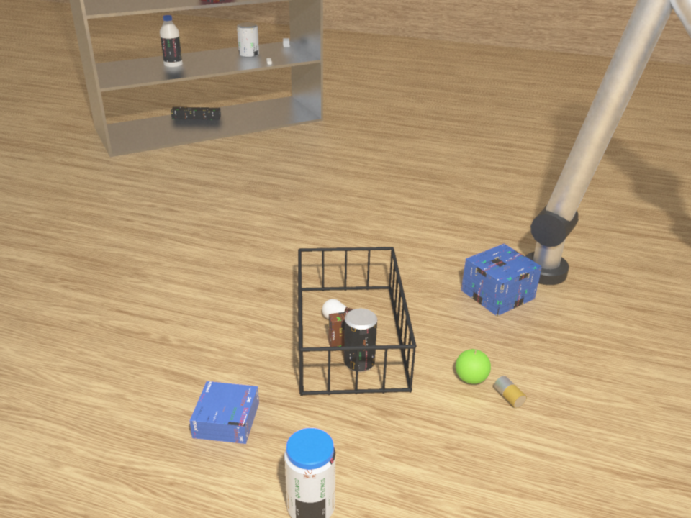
(1) Looking at this photo, what's the depth of the can at column 360, row 335? (Unit: metres)
Solution: 1.33 m
(2) how far away is the box at column 224, row 412 from the camera in this shot
(Unit: metres)
Solution: 1.22 m
(3) The jar at column 310, row 474 and the surface at column 425, row 376: which one is nearer to the camera?
Solution: The jar at column 310, row 474
(4) Distance of the surface at column 173, row 470 from the lens? (Unit: metres)
Solution: 1.17 m
(5) What distance is the surface at column 327, row 505 from the camera at? (Unit: metres)
Solution: 1.06 m
(6) Distance, the jar at column 310, row 474 to the box at column 224, row 412? (Unit: metres)
Solution: 0.28 m
